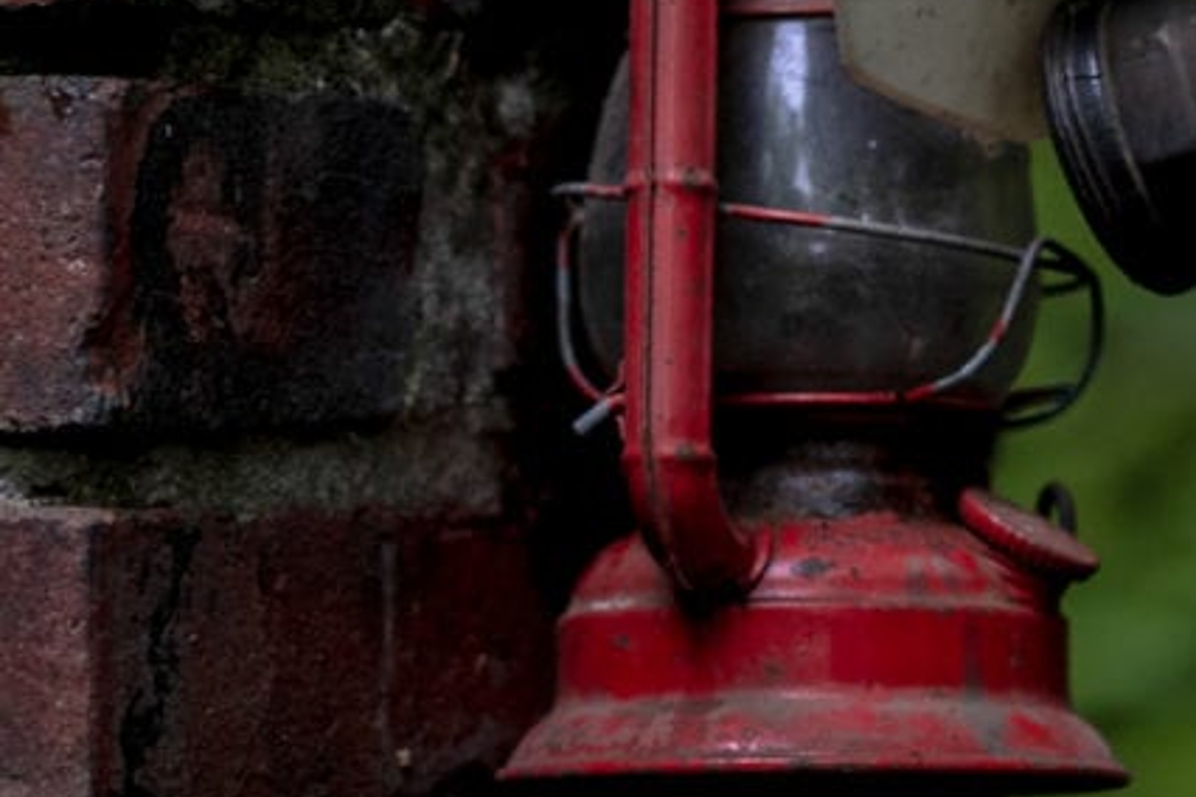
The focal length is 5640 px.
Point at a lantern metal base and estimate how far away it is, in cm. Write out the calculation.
Pixel: (838, 663)
Edge pixels: (565, 680), (1065, 646)
Span in pixels = √((1065 - 565)² + (680 - 646)²) = 501 px
Physical span ≈ 9.7 cm
Depth = focal length · physical span / span in pixels = 5640 · 9.7 / 501 = 109.2 cm
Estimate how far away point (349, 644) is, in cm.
111.8
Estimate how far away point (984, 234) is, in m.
1.134
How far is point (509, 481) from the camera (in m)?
1.164
